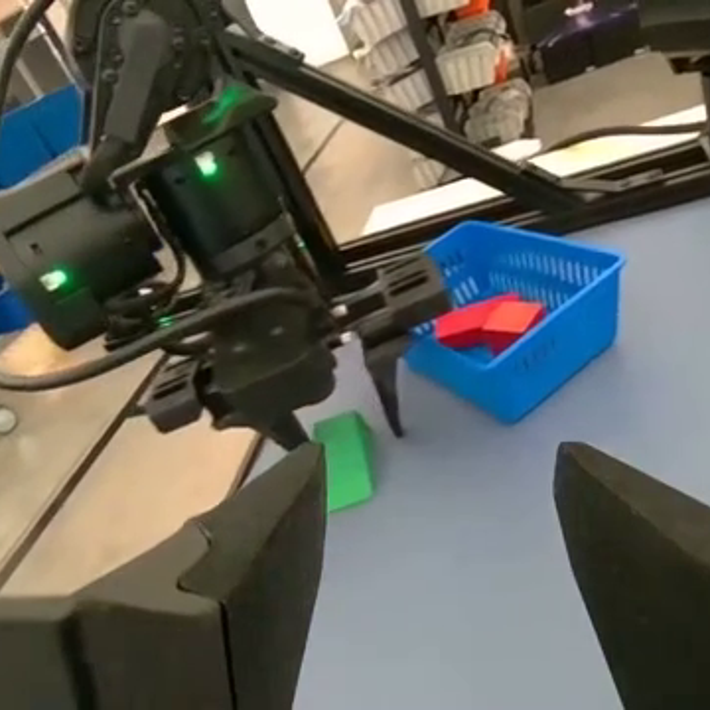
Query: Knock the red block at (505, 312) into the green block at (344, 432): which way does the green block at (344, 432) go on camera, left or right?
A) left B) right
Result: A) left
Query: Suppose the red block at (505, 312) moved straight down the image without any sideways drift. Would it end up in the right half of the frame?
A) yes B) no
Result: A) yes
